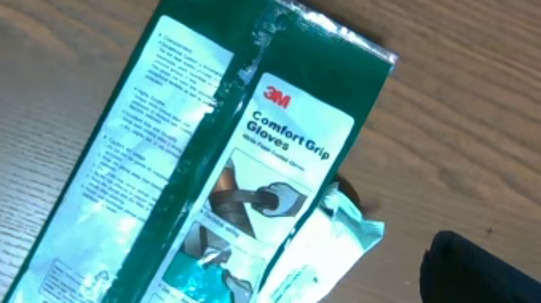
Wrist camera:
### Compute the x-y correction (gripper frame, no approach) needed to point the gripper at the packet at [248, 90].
The gripper should go 2.6 cm to the right and 6.6 cm down.

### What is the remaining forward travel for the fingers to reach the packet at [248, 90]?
Looks like 19.4 cm.

